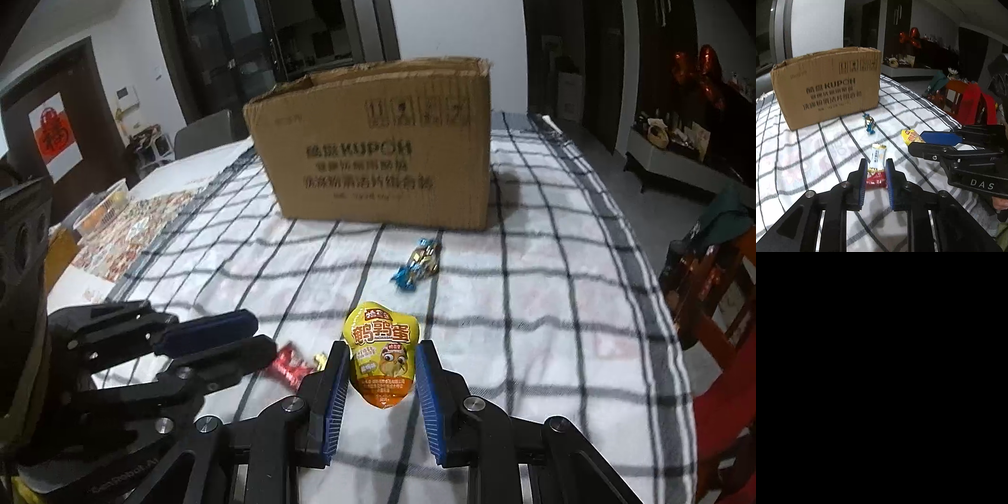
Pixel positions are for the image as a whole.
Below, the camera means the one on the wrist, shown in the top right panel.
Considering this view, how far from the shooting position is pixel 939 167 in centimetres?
19.1

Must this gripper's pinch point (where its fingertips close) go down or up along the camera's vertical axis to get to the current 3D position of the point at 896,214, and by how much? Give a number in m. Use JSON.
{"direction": "down", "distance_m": 0.078}

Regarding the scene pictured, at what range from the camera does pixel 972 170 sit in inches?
2.48

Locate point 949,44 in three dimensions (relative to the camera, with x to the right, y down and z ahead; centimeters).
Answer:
(226.0, -271.6, 276.7)

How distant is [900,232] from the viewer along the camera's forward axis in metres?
0.107

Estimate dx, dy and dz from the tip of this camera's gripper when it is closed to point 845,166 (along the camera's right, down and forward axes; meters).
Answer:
(-0.054, 0.025, 0.051)

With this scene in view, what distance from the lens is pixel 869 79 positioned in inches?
9.66

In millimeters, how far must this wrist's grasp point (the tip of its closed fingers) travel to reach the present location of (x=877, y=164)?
55

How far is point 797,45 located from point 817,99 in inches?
48.41

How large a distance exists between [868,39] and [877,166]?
3260mm

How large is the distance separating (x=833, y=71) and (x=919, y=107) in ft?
0.840

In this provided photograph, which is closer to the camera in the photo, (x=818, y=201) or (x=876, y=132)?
(x=818, y=201)

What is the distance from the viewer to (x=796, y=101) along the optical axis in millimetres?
188

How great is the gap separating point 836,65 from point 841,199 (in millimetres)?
213

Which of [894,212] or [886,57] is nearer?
[894,212]

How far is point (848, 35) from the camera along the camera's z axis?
2683 millimetres

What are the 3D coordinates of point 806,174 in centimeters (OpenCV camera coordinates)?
(-12.5, 7.9, 15.5)

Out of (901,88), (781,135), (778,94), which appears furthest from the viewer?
(901,88)

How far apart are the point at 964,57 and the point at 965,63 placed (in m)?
0.263

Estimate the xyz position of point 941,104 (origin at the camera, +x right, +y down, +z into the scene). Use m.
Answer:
(0.305, -0.114, 0.551)

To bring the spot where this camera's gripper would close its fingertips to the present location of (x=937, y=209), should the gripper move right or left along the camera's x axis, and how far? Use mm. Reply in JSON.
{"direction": "right", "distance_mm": 42}

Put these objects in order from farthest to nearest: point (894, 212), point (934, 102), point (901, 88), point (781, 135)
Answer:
1. point (934, 102)
2. point (901, 88)
3. point (781, 135)
4. point (894, 212)

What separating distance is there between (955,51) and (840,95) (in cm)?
469.1

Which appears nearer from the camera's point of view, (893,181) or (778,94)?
(893,181)

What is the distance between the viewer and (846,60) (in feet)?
0.631

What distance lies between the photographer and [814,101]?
212 mm

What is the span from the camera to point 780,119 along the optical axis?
252 millimetres
